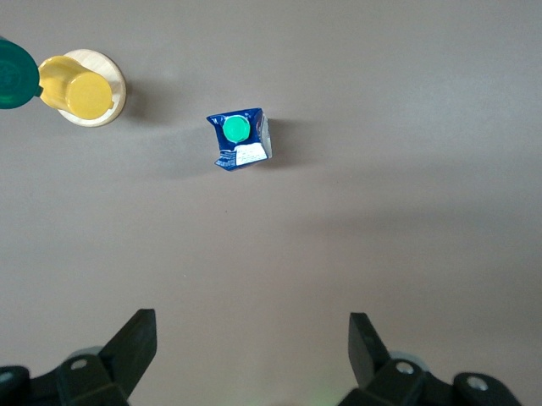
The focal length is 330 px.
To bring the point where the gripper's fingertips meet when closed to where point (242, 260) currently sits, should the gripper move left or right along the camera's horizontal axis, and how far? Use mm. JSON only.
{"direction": "left", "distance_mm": 50}

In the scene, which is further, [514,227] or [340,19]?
[514,227]

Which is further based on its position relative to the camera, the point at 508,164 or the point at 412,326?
the point at 412,326

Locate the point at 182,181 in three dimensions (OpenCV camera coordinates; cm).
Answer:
(-17.1, -4.7, 61.5)

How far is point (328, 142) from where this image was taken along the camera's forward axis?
1.973ft

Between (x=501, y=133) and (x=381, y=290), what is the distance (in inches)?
14.57

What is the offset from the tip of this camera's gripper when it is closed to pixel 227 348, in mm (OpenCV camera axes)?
(-86, 233, 516)

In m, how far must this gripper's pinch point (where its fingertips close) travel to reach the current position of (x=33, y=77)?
0.355

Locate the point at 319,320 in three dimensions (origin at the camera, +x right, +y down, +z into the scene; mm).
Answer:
(94, 232, 668)

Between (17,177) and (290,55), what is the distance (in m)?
0.557

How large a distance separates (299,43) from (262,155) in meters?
0.282

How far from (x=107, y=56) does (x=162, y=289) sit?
1.461 ft

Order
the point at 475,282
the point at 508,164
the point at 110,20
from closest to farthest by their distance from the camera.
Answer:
the point at 110,20 < the point at 508,164 < the point at 475,282

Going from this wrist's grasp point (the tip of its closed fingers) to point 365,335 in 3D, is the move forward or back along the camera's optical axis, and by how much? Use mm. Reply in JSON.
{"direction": "back", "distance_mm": 37}

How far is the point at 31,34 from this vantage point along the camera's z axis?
56.7 centimetres

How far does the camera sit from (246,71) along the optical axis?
57.9cm

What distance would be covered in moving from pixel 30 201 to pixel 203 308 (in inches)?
15.37

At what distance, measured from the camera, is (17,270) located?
64.8cm

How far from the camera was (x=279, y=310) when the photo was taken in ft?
2.181

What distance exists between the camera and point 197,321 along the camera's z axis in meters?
0.669

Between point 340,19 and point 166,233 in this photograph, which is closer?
point 340,19

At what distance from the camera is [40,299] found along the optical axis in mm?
659

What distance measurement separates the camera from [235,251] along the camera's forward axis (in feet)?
2.104

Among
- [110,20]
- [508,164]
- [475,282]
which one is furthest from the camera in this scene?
[475,282]

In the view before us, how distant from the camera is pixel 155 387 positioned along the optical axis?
27.44 inches

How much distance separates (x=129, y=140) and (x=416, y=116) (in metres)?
0.525

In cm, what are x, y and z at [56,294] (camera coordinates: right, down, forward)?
(-43.9, 17.8, 65.7)
